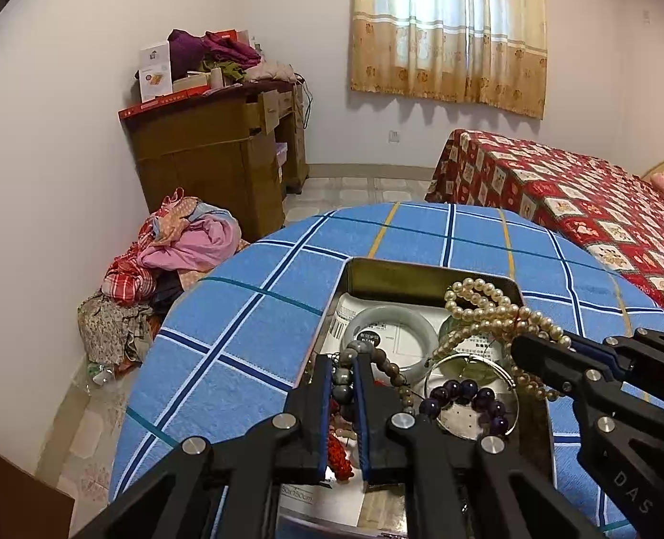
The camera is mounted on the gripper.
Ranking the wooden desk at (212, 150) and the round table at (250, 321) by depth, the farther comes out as the wooden desk.
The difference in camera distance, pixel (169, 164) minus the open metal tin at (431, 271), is 32.2 in.
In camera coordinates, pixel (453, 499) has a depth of 1.7 in.
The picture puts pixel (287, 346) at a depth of 8.5 in.
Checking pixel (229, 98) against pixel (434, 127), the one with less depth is pixel (229, 98).
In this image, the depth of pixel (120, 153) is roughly 36.4 in.
